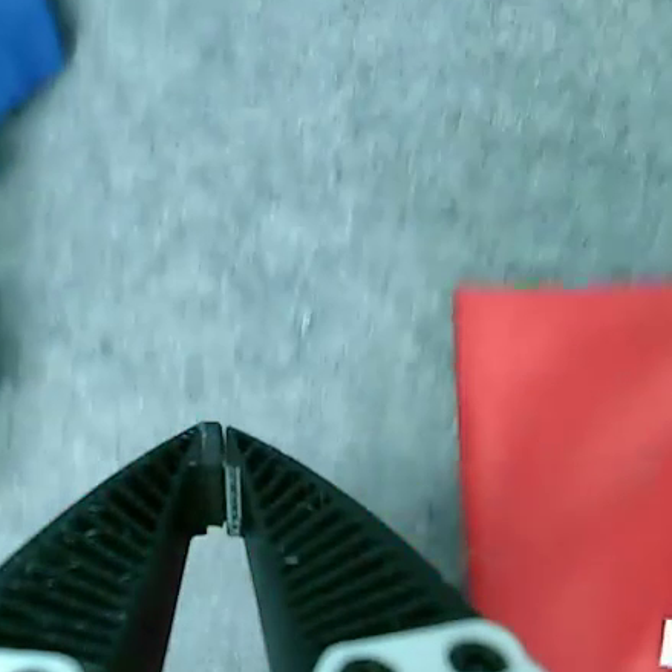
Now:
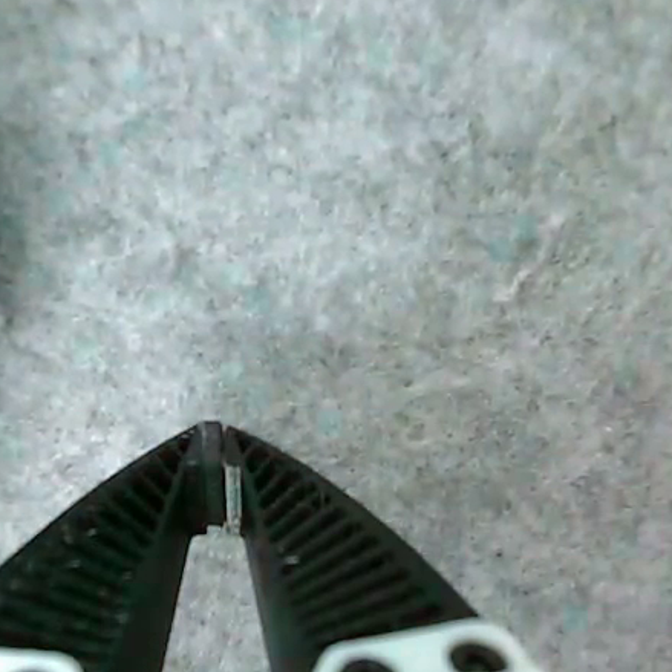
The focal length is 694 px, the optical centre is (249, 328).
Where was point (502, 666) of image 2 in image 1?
on the gripper
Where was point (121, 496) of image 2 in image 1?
on the gripper
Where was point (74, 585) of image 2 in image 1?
on the gripper
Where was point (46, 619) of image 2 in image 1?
on the gripper
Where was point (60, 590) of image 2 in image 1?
on the gripper
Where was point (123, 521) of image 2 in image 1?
on the gripper
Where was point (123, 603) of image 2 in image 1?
on the gripper
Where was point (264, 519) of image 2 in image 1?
on the gripper
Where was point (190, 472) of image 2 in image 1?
on the gripper
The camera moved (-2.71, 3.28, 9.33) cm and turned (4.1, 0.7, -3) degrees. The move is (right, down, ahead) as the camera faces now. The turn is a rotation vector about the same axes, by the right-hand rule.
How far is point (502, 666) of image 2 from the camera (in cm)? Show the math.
Same point in image 1: it moves with the camera, so can't triangulate
Estimated depth ≈ 7.5 cm
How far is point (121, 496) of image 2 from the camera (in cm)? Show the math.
Same point in image 1: it moves with the camera, so can't triangulate
Estimated depth ≈ 10.6 cm
